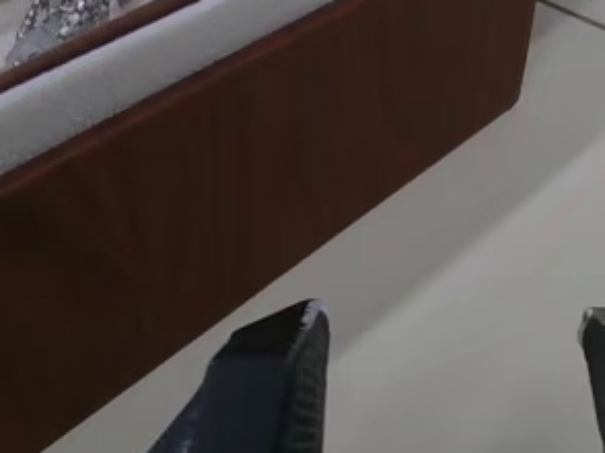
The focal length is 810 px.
From where this photo was taken, how far away is the spot at 484,279? Reply in plain English.
The spot at 484,279 sits about 15.3 cm away.
From where this photo was taken, how far away is the spot at 58,169? Reply in plain English.
The spot at 58,169 sits about 10.8 cm away.
From where this photo was taken, how far away is the spot at 571,19? Reply in plain English.
The spot at 571,19 sits about 21.6 cm away.
From where this photo was taken, how far away is the spot at 108,42? Reply in plain English.
The spot at 108,42 sits about 11.2 cm away.
